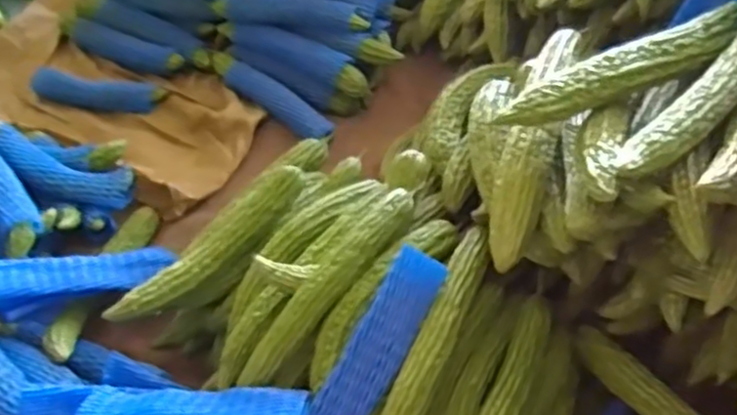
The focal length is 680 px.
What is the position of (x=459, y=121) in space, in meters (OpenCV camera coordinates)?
(0.115, -0.111, 0.879)

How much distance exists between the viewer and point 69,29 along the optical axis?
124.6 cm

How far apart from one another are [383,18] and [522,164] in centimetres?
58.5

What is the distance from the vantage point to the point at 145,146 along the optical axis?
112.6 centimetres

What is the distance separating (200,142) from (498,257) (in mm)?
612

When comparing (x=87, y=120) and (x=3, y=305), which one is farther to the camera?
(x=87, y=120)

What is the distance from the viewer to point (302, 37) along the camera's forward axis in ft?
3.766

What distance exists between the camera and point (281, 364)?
0.703m

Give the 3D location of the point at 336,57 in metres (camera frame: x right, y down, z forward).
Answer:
(-0.057, -0.257, 1.158)

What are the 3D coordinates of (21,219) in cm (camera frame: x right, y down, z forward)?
(-45.9, 1.5, 88.4)

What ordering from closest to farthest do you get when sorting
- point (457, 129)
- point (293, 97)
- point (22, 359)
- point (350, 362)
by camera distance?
point (350, 362)
point (22, 359)
point (457, 129)
point (293, 97)

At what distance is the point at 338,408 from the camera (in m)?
0.660

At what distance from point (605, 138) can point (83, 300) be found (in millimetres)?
653

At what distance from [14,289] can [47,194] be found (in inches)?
7.87

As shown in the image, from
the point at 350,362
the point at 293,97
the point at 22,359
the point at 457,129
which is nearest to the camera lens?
the point at 350,362

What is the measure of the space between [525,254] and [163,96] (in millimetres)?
763

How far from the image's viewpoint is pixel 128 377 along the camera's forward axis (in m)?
0.761

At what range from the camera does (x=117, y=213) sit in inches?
39.62

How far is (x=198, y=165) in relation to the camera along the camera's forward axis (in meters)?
1.101

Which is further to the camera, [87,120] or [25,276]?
[87,120]

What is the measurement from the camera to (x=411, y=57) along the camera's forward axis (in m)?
1.201

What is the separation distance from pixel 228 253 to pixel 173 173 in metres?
0.312

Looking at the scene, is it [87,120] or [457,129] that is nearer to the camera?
[457,129]
